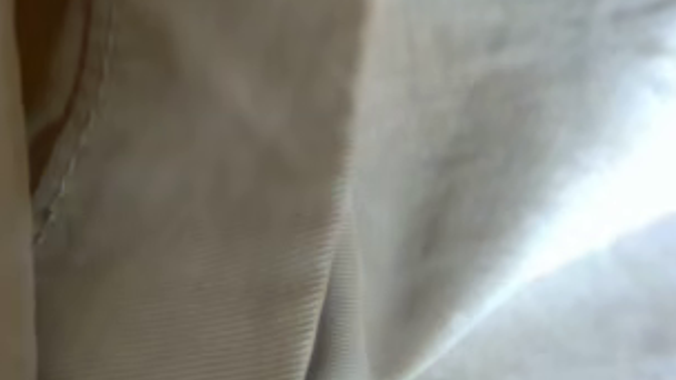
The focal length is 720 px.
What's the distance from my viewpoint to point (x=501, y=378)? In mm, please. Maybe 259 mm.
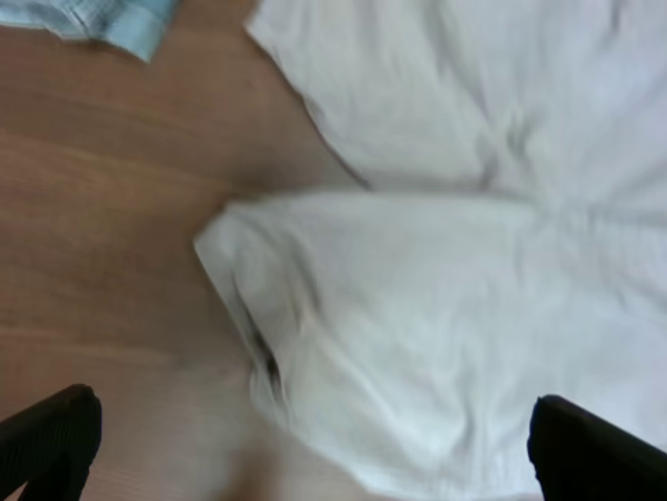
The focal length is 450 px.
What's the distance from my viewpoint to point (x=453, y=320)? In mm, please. Maybe 412 mm.
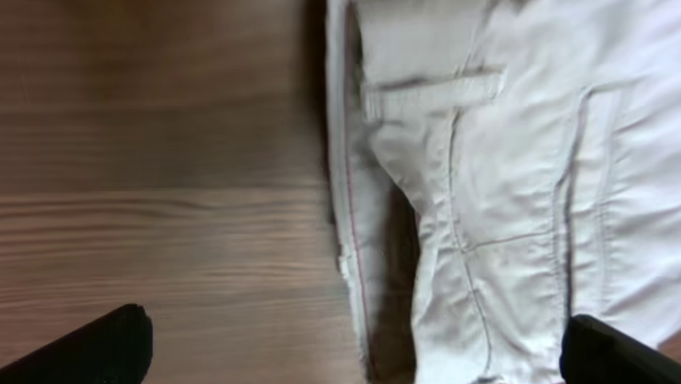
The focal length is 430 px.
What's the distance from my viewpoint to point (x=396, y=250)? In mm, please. Maybe 227 mm.
